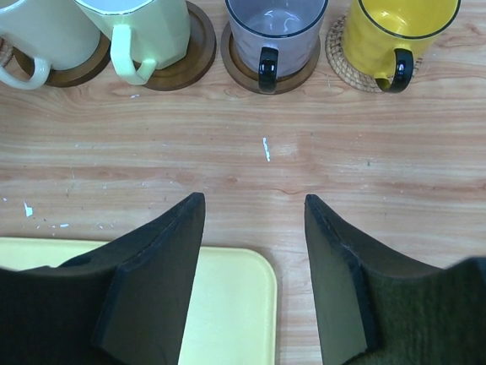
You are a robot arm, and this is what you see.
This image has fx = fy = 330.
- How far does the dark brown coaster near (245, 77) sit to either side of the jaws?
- left: 0.018 metres
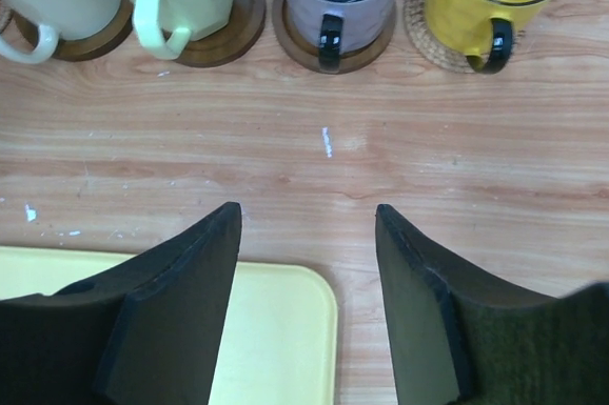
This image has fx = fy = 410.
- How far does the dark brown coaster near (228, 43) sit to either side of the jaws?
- left: 0.077 metres
